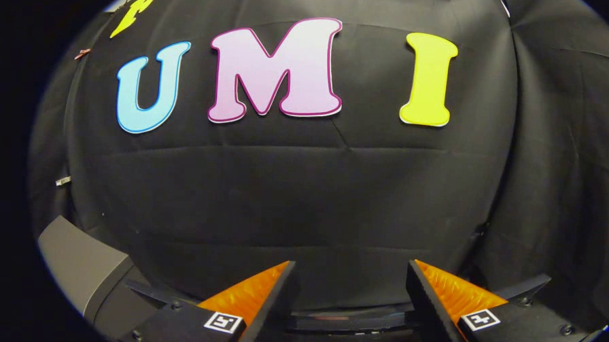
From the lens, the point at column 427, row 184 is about 0.523 meters away.
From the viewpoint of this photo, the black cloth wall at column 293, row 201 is 0.575 meters away.
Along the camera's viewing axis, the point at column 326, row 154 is 0.536 meters out.
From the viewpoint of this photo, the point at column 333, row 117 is 0.511 meters away.
